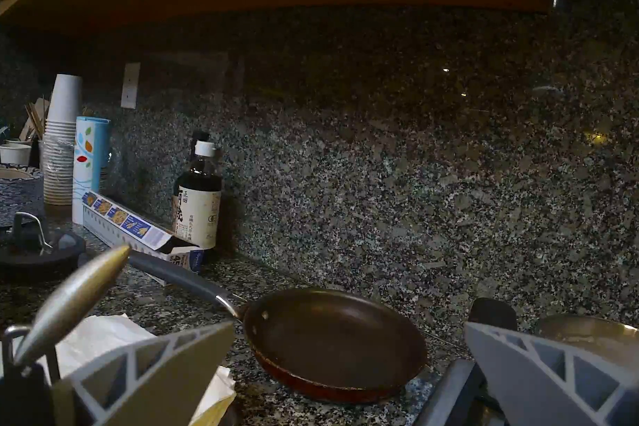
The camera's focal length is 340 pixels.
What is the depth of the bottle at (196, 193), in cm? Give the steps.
Real size ~ 7.9 cm
Opposite edges: (173, 191), (220, 196)
Size in pixels = sqrt((220 - 173)**2 + (196 - 191)**2) = 47 px
Depth = focal length * real size / size in pixels = 340 * 7.9 / 47 = 57.1 cm
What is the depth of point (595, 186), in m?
0.37
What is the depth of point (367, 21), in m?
0.48
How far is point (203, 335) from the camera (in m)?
0.09
